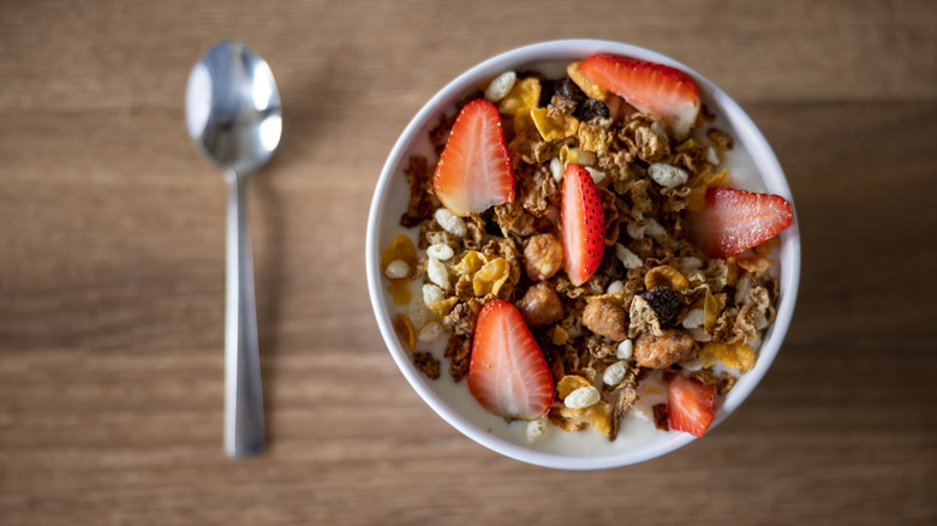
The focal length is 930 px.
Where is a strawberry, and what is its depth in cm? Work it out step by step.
Position in the image: (582, 225)
Opposite edges: (579, 166), (584, 282)
Apparent span = √((584 − 579)² + (282 − 166)²) = 116 px
True span ≈ 3.7 cm
Distance from the camera = focal length × true span / apparent span = 930 × 3.7 / 116 = 29.7 cm
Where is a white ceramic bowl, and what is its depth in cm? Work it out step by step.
Position in the image: (459, 396)
Opposite edges: (491, 447), (654, 54)
Apparent span = √((654 − 491)² + (447 − 54)²) = 425 px
True span ≈ 14.4 cm
Distance from the camera = focal length × true span / apparent span = 930 × 14.4 / 425 = 31.5 cm
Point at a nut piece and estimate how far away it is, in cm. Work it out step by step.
Position in the image: (663, 348)
Opposite edges: (634, 354), (694, 342)
Apparent span = √((694 − 634)² + (354 − 342)²) = 61 px
True span ≈ 2.0 cm
Distance from the camera = focal length × true span / apparent span = 930 × 2.0 / 61 = 30.5 cm
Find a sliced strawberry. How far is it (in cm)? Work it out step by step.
Position in the image: (648, 88)
Opposite edges: (585, 59), (698, 113)
Apparent span = √((698 − 585)² + (113 − 59)²) = 125 px
True span ≈ 4.2 cm
Distance from the camera = focal length × true span / apparent span = 930 × 4.2 / 125 = 31.2 cm
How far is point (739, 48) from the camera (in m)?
0.384
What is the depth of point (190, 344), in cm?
37.6
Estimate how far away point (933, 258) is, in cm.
38.9
